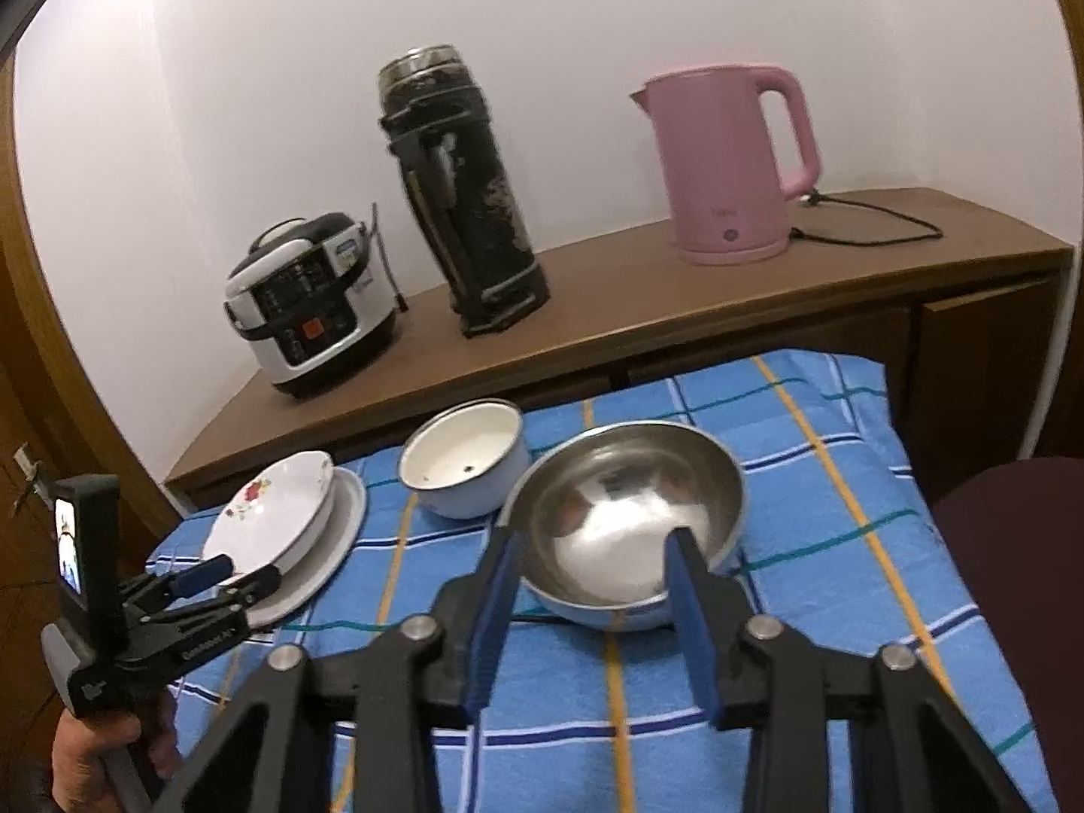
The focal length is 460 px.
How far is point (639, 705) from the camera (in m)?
0.192
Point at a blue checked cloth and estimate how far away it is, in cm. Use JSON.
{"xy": [554, 794], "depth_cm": 16.1}
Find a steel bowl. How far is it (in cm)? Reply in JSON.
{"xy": [595, 509], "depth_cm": 27.1}
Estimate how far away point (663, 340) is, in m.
0.416
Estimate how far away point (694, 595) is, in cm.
8.9
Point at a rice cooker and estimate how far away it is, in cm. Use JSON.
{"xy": [315, 302], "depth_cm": 46.0}
